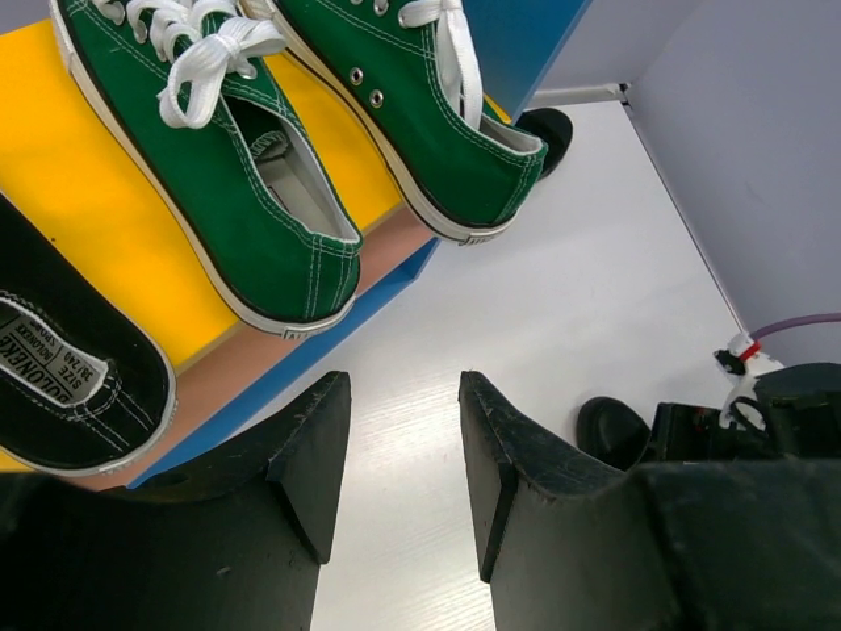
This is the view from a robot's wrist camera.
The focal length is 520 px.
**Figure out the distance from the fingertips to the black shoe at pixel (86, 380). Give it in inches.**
4.2 inches

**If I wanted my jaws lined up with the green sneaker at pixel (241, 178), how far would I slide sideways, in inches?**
left 2.9 inches

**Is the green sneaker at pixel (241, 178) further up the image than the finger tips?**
yes

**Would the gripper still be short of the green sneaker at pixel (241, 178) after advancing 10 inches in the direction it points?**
no

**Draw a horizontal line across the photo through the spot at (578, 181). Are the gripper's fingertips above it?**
no

